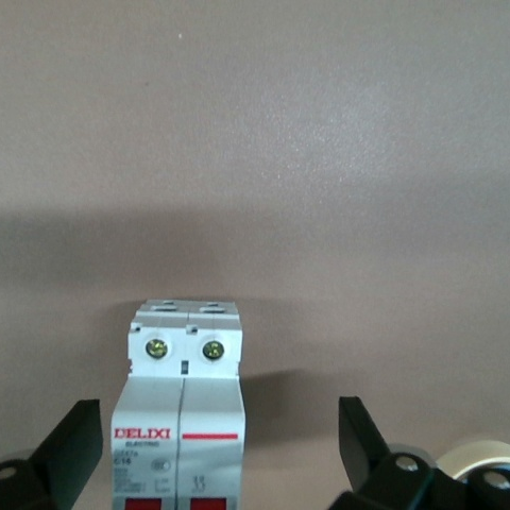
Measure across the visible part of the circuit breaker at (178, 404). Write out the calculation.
Real size: about 3.5 cm
Edge pixels: (117, 404), (243, 404)
Apparent size = 243 - 117 = 126 px
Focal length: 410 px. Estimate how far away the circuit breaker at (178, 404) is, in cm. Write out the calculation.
Depth = focal length * real size / apparent size = 410 * 3.5 / 126 = 11.4 cm
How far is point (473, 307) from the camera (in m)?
0.18
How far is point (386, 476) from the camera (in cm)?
10.0
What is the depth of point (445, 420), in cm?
18.7
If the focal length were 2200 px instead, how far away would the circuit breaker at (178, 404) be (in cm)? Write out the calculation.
Depth = focal length * real size / apparent size = 2200 * 3.5 / 126 = 61.1 cm
